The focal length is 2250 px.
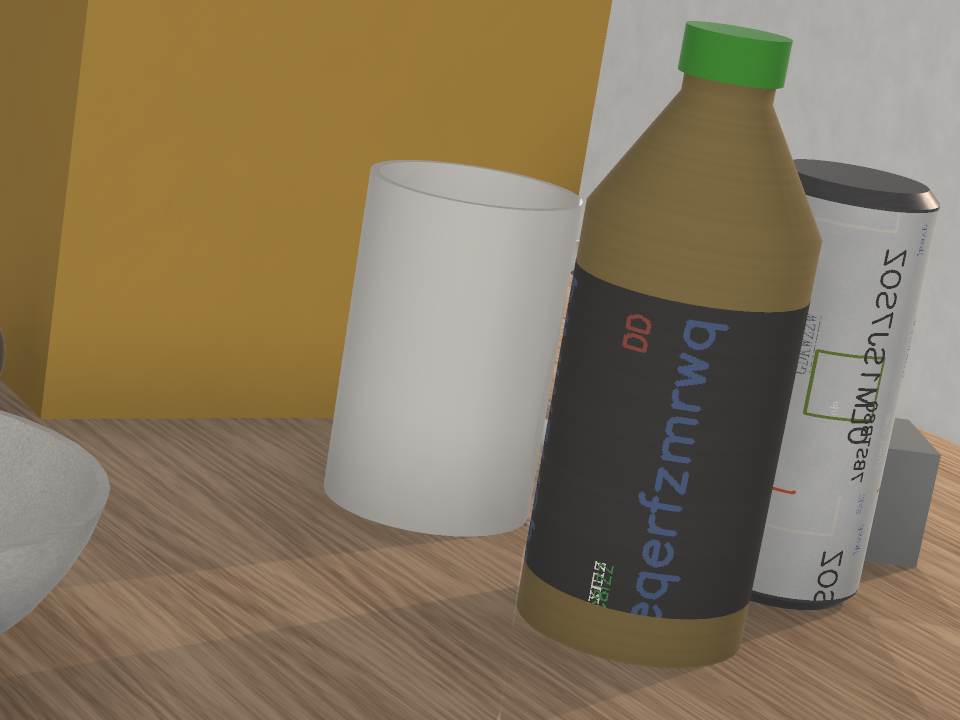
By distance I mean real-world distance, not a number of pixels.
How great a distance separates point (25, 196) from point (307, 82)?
0.347ft

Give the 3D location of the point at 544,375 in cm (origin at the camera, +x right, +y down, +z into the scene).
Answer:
(2.1, 0.5, 72.4)

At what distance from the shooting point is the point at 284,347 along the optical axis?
805 millimetres

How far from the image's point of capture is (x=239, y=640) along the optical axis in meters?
0.61

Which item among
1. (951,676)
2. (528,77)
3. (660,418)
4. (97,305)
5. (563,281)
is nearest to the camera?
(660,418)

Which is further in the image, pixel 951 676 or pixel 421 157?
pixel 421 157

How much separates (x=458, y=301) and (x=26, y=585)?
207 mm

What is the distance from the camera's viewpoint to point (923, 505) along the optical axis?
757 mm

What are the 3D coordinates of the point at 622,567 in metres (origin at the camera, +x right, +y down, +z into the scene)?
(0.040, 0.058, 0.631)

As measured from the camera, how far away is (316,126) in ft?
2.58

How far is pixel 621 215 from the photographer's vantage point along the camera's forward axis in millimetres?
618

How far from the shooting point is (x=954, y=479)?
0.88 meters

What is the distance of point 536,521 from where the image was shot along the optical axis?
65.4cm

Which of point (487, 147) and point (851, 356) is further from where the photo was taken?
point (487, 147)

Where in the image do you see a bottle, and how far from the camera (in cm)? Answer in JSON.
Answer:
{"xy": [676, 371], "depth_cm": 61.6}

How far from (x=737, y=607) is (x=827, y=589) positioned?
6.2cm

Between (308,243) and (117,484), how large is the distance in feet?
0.42

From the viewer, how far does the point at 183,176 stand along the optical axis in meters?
0.77
